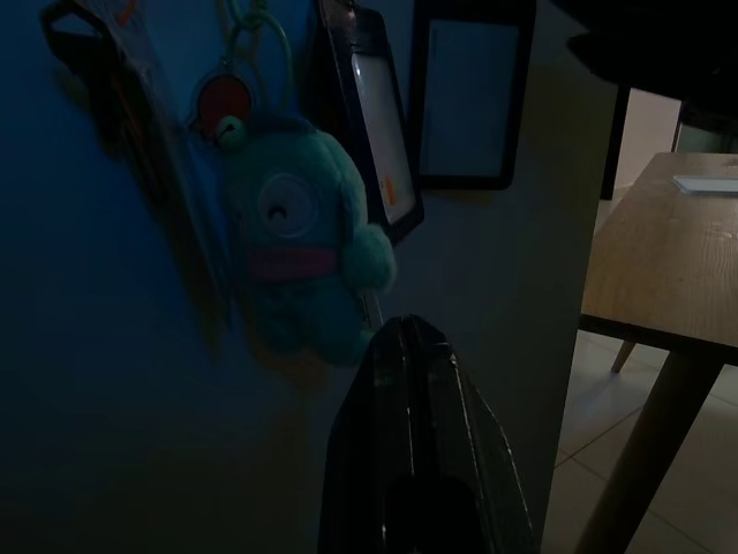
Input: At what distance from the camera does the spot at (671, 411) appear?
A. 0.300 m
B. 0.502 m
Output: B
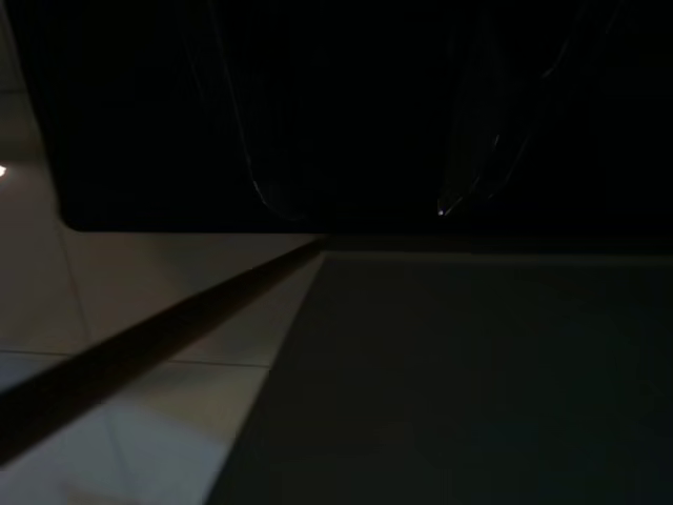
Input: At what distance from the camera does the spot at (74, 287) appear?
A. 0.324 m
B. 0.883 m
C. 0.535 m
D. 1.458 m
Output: B
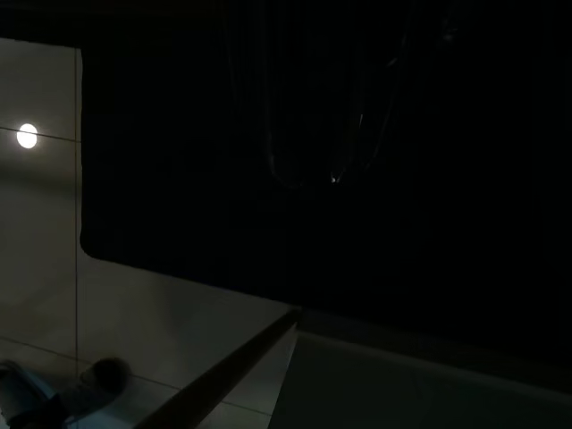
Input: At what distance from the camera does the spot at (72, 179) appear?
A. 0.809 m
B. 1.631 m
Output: A
